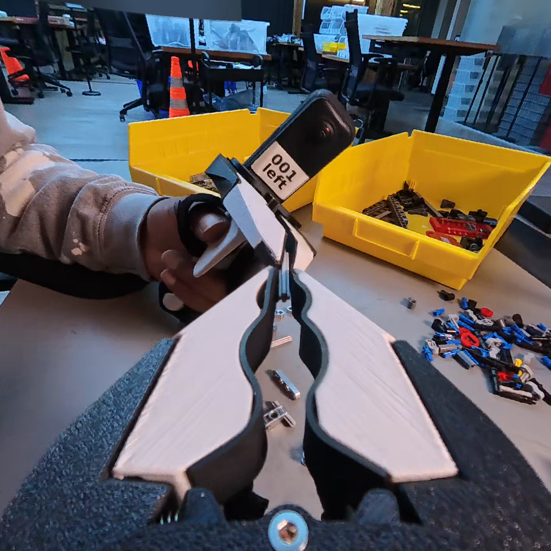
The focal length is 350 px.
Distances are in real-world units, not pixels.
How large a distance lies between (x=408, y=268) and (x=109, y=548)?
40.7 centimetres

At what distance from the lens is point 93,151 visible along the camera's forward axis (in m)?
3.142

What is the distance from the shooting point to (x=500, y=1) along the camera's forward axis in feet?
15.589

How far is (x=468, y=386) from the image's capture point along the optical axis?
0.267 m

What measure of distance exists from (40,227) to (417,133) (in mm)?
562

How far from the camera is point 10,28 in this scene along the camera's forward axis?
4480 millimetres

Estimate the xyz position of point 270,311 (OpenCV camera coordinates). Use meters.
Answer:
(-0.001, 0.013, 0.115)

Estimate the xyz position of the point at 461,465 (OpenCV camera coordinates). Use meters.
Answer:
(0.035, 0.036, 0.060)

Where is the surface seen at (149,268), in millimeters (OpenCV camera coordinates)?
(-109, -3, 313)

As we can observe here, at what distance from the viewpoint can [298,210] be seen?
55.7cm

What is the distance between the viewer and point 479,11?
5078 mm

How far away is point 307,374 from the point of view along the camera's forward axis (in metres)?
0.271

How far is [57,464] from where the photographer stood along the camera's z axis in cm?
6.3

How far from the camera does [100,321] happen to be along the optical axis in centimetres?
31.3
